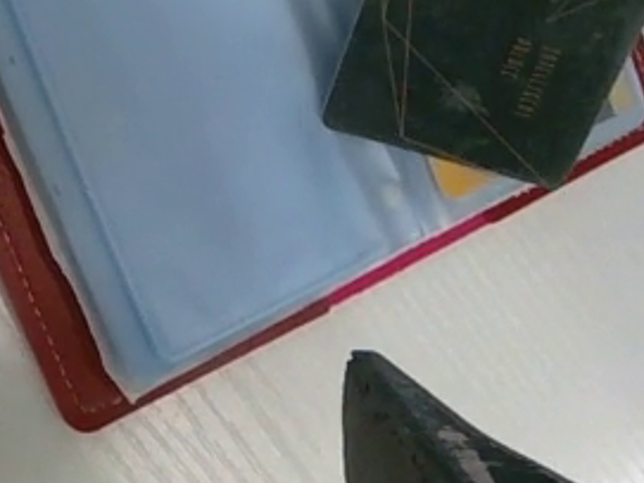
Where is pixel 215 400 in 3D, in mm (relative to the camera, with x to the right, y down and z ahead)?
(-22, 31, 201)

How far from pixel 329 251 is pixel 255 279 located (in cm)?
1.7

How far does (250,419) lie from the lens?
0.204m

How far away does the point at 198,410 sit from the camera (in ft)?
0.652

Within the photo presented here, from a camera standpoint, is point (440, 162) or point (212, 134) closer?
point (212, 134)

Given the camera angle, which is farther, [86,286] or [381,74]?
[381,74]

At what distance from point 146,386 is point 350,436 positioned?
57 millimetres

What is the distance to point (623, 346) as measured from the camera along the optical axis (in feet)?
0.824

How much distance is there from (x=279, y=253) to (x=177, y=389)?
32 millimetres

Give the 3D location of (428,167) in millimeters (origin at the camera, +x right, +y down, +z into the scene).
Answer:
(21, -15, 214)

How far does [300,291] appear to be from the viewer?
200mm

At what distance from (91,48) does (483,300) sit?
0.104 meters

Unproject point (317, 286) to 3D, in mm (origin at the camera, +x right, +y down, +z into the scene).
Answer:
(-2, 9, 201)

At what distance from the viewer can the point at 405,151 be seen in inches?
8.25

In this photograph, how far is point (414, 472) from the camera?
106 millimetres

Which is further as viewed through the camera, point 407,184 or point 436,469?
point 407,184

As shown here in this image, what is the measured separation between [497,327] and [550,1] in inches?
2.85

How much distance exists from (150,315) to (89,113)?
38 millimetres

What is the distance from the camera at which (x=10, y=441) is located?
0.181 m

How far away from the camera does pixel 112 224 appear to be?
18.0 cm

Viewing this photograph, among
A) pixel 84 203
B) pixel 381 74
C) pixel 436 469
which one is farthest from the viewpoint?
pixel 381 74

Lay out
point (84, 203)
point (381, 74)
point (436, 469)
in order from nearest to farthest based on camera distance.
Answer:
1. point (436, 469)
2. point (84, 203)
3. point (381, 74)

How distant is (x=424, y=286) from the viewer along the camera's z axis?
0.738 feet
